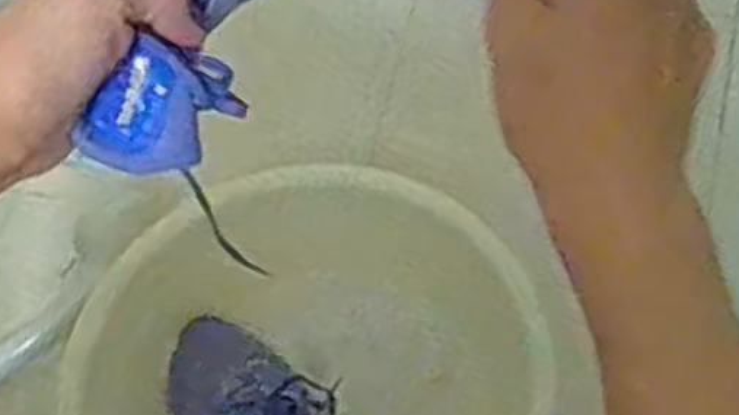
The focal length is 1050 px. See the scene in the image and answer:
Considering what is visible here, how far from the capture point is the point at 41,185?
975 millimetres

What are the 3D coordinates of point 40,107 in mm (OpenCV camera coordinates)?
(-103, -31, 353)

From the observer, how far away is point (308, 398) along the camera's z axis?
791 millimetres

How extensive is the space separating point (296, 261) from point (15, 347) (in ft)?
0.79

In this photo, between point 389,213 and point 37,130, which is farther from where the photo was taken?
point 389,213

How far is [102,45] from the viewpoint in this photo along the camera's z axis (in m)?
0.36

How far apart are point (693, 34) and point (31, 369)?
0.68 m

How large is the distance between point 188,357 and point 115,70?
0.50m

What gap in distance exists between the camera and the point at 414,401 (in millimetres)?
852

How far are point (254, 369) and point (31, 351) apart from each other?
0.18 metres

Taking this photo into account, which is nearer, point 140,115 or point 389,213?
point 140,115

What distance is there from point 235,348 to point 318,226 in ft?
0.39

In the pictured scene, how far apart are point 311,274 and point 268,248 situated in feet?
0.14

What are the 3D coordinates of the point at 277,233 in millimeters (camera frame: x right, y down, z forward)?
(-74, 23, 889)

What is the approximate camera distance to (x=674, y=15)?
331 millimetres

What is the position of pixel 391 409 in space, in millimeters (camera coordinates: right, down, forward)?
(18, 167, 857)

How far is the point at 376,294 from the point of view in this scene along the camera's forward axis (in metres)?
0.87

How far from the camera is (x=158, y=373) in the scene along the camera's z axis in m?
0.84

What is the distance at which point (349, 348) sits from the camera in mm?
873

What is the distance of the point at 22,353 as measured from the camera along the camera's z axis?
88.4 cm
